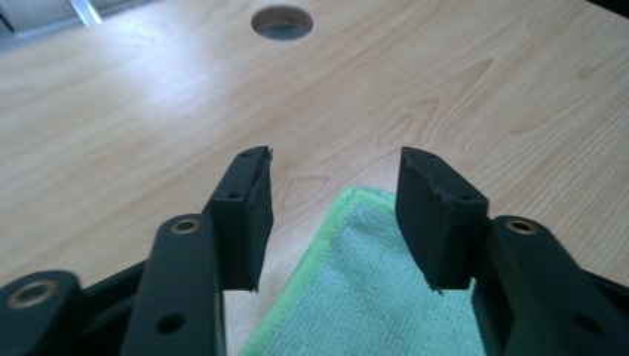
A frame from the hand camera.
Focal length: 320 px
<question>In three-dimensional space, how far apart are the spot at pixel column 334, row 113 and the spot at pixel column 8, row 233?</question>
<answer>That's roughly 18.1 centimetres.</answer>
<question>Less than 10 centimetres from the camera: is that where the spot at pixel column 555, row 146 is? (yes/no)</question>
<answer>no</answer>
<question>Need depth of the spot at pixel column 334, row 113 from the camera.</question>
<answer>It's about 20.5 centimetres away.</answer>
